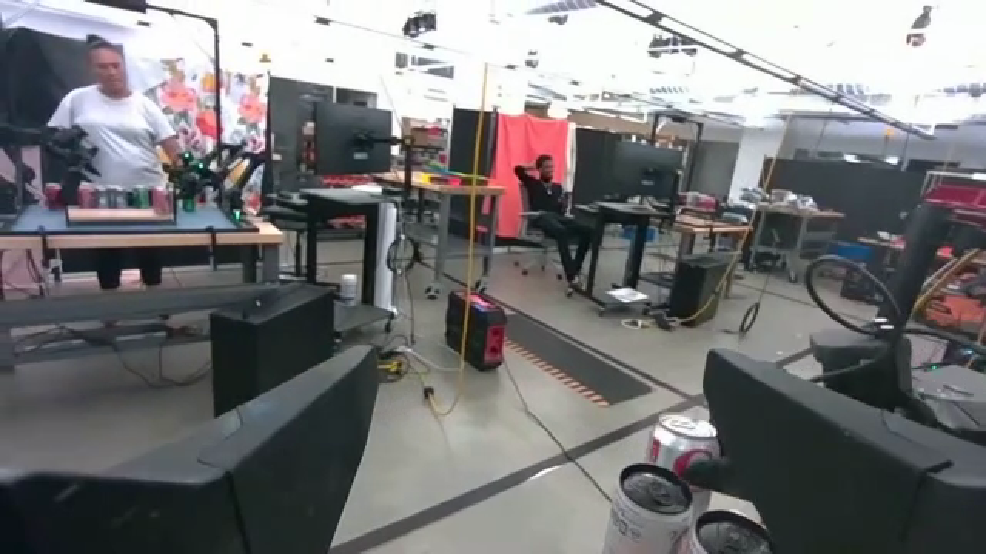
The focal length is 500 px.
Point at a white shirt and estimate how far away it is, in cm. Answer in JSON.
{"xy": [125, 123], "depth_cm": 238.5}
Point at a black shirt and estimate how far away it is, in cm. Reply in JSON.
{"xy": [546, 191], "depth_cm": 534.8}
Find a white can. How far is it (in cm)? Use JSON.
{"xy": [350, 282], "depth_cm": 349.1}
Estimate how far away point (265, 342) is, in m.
2.13
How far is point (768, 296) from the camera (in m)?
5.48
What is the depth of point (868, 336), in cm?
47.0
